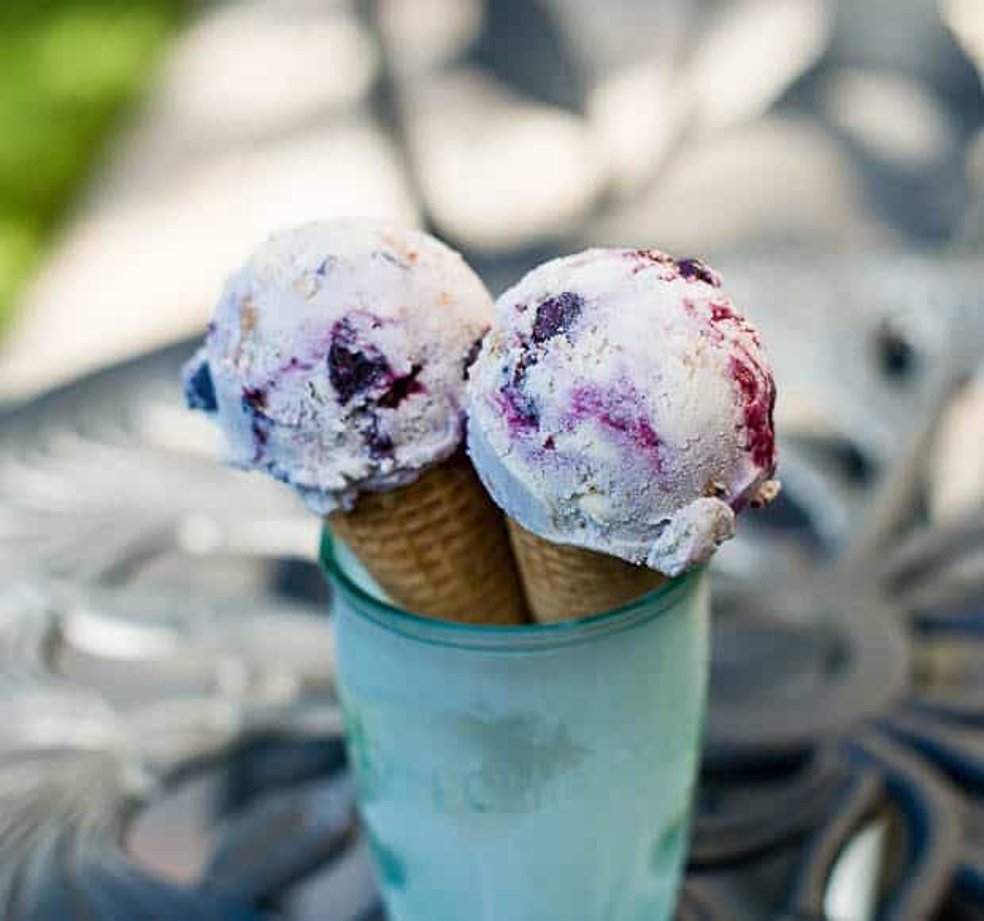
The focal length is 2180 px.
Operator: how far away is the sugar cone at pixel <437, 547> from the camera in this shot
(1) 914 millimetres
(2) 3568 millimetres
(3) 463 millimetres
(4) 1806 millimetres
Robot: (3)
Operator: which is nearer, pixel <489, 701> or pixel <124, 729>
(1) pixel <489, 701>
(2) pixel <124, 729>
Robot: (1)
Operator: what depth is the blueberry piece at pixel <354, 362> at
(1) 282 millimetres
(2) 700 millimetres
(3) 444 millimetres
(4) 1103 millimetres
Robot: (3)
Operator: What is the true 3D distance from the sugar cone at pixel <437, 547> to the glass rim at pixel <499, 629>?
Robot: 26 millimetres
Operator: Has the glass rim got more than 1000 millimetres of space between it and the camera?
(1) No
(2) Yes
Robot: (1)
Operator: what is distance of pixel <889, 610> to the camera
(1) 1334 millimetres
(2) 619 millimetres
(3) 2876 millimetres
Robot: (2)
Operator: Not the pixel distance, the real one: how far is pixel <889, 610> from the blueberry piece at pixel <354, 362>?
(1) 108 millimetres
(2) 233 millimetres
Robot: (2)
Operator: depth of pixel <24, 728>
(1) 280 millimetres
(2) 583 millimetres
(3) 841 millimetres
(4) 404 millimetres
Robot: (2)
